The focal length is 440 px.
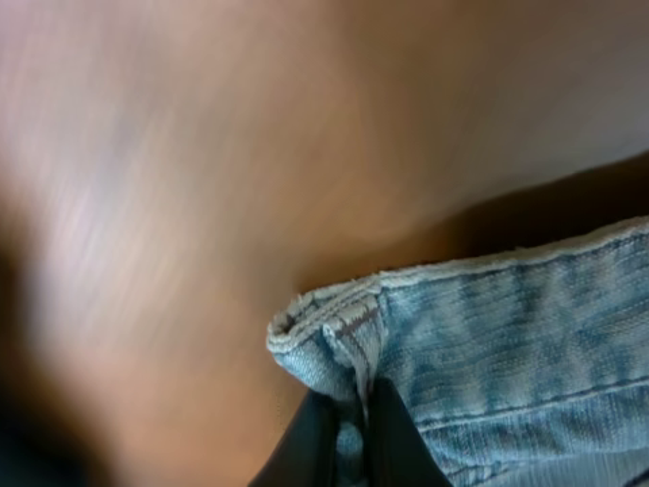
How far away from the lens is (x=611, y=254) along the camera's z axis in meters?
0.087

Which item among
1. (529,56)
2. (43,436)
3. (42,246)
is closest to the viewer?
(529,56)

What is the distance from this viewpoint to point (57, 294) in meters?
0.099

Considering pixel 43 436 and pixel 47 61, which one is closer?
pixel 47 61

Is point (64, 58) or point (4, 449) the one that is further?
point (4, 449)

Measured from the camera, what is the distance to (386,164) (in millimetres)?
84

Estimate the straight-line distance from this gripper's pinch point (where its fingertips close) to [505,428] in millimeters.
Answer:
43

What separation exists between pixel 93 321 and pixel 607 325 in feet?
0.384

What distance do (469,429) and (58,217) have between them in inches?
4.12

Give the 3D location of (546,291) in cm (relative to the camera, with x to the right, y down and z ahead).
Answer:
(4.8, 1.0, 9.1)

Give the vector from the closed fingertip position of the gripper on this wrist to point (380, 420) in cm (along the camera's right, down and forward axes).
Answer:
(0.3, -0.5, -2.3)

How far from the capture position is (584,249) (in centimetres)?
8.7

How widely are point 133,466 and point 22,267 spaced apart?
7.0cm

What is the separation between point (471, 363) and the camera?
0.329 feet

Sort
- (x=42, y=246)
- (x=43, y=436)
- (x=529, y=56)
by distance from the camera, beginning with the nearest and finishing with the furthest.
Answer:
(x=529, y=56)
(x=42, y=246)
(x=43, y=436)

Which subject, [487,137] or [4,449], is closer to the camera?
[487,137]

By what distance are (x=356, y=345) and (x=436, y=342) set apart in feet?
0.064

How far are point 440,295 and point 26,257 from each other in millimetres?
87

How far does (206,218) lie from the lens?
90 mm

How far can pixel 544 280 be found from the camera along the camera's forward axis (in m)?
0.090

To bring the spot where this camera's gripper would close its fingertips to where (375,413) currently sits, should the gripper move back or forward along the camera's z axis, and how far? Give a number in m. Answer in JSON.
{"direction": "back", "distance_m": 0.020}

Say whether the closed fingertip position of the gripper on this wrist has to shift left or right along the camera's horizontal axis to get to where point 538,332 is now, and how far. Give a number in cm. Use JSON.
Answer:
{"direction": "right", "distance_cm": 4.3}

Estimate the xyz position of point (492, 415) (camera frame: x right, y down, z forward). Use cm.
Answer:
(4.2, 4.3, 10.6)

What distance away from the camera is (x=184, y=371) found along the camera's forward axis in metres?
0.112

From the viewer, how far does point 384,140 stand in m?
0.081

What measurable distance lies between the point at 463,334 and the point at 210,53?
0.076 meters

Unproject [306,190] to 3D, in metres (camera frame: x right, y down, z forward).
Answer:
(-0.003, -0.010, 0.087)
